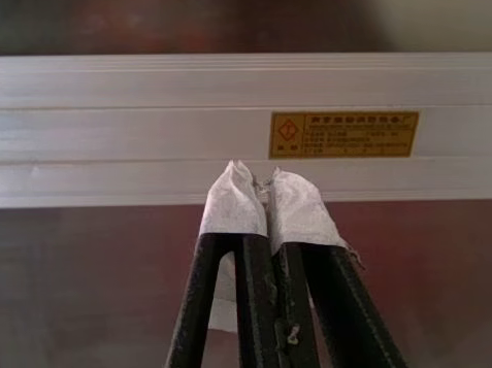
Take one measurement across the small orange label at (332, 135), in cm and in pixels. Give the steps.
True size ≈ 8.7 cm
Opposite edges: (269, 135), (416, 135)
Apparent size = 416 - 269 = 147 px
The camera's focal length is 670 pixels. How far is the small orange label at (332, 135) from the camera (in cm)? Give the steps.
Distance from the camera = focal length × true size / apparent size = 670 × 8.7 / 147 = 39.7 cm
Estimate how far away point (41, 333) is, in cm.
50.8
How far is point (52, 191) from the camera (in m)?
0.413
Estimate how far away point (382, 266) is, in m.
0.465
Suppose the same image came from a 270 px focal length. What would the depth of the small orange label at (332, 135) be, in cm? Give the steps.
Distance from the camera = focal length × true size / apparent size = 270 × 8.7 / 147 = 16.0 cm
